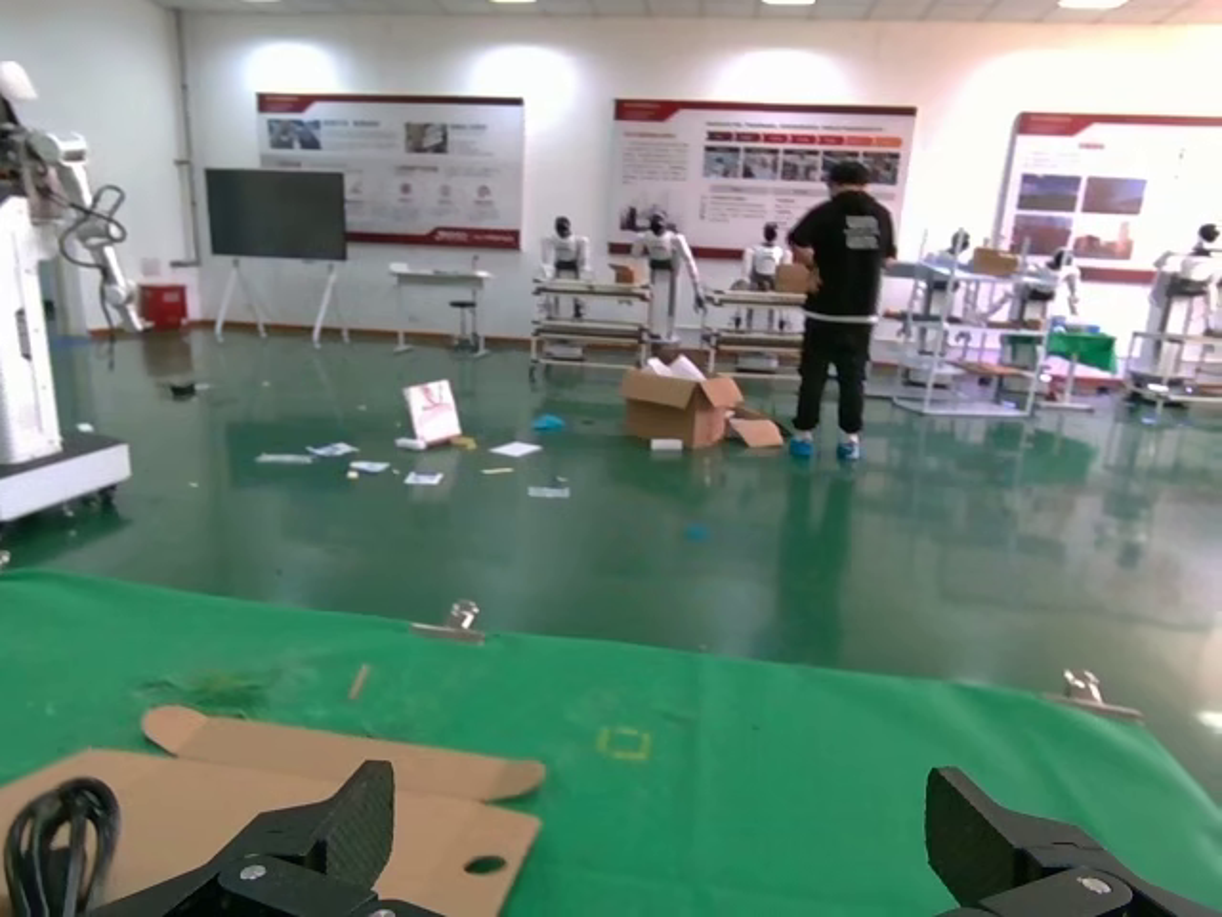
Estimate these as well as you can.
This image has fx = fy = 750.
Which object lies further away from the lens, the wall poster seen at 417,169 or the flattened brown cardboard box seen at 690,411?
the wall poster
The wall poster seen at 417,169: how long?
approx. 99.4 inches
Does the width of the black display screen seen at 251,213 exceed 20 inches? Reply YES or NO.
YES
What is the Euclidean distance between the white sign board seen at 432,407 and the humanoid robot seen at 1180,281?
approx. 250.3 inches
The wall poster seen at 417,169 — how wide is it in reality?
approx. 54.0 inches
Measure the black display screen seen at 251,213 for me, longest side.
approx. 52.7 inches
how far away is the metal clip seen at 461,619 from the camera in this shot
approx. 31.0 inches
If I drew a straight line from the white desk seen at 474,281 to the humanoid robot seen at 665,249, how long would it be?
approx. 75.2 inches
